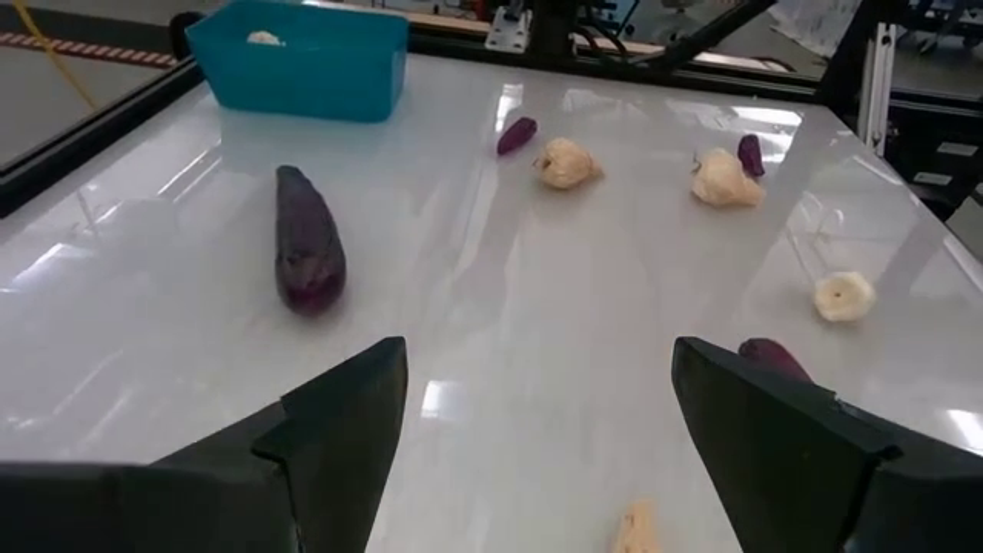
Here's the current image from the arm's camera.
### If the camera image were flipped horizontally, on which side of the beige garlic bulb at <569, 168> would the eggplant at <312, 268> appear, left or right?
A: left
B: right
B

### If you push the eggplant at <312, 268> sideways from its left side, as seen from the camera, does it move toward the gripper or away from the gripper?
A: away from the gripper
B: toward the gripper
B

